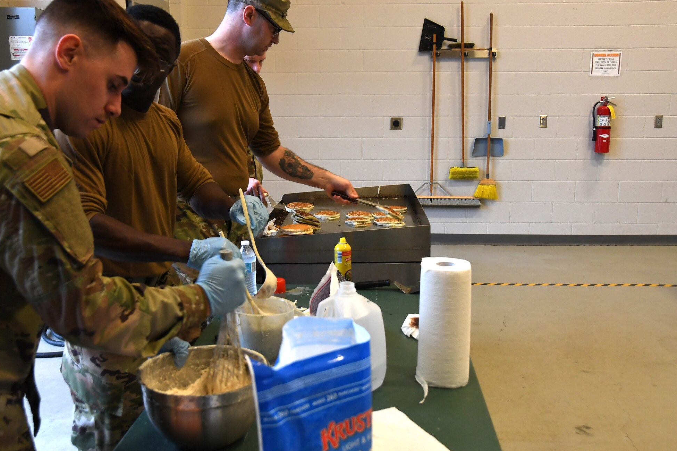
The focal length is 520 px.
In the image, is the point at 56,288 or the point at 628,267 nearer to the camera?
the point at 56,288

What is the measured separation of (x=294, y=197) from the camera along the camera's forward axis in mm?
3791

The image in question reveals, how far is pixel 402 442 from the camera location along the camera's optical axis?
3.20 feet

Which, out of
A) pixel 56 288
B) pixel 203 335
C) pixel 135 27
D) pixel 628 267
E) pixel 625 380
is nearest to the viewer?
pixel 56 288

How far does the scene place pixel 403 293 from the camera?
1.86m

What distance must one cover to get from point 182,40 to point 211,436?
5.27m

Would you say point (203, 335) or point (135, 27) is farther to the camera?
point (203, 335)

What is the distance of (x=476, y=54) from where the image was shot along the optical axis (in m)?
5.07

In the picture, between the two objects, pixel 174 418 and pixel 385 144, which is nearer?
pixel 174 418

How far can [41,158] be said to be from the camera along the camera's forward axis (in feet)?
2.49

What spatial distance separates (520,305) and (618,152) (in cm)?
245

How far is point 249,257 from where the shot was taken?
1.78 meters

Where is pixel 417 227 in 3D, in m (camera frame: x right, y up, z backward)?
(0.37, -0.01, -2.42)

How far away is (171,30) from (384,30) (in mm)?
4031

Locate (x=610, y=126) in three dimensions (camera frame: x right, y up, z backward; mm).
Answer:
(2684, 976, -5108)

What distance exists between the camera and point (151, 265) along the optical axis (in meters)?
1.52

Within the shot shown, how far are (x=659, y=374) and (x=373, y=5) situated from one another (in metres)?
4.00

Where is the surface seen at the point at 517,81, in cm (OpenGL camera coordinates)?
(177, 142, -511)

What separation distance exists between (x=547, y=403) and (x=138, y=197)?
2.07 m

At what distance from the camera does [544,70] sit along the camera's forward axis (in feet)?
16.7

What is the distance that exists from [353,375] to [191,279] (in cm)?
145

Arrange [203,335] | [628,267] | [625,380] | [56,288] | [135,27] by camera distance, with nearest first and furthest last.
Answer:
1. [56,288]
2. [135,27]
3. [203,335]
4. [625,380]
5. [628,267]

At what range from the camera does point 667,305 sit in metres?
3.70
